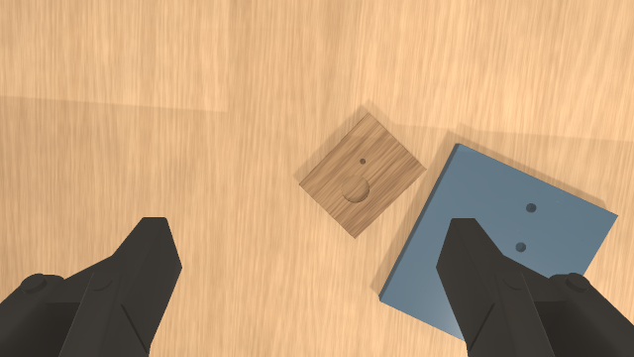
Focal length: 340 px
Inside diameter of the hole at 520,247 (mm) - 10 mm
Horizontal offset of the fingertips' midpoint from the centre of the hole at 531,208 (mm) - 193 mm
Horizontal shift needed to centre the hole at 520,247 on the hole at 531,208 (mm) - 40 mm
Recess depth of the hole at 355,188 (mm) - 5 mm
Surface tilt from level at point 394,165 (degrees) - 0°
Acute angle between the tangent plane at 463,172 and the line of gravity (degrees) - 90°
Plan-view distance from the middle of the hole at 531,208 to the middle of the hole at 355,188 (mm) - 169 mm
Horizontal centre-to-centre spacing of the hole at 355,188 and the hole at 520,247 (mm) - 170 mm
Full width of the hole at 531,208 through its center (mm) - 10 mm
